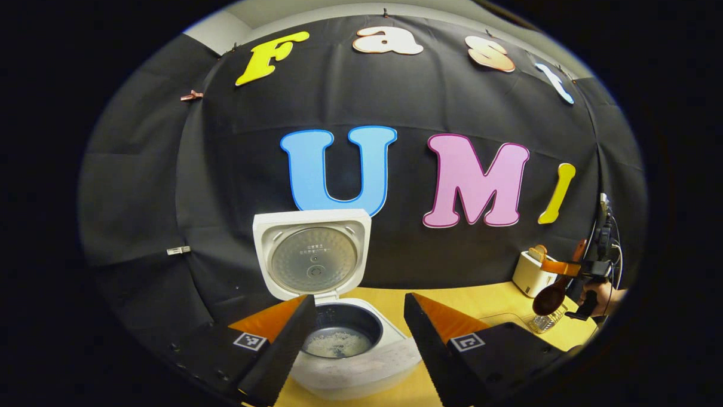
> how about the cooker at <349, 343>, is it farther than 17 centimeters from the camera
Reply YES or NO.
YES
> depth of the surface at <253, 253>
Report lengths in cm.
67.6 centimeters
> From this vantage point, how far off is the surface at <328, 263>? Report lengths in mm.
412 millimeters
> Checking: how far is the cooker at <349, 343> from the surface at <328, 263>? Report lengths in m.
0.250 meters
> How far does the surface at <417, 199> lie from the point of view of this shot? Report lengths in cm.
54.1 centimeters
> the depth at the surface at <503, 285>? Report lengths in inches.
22.8 inches
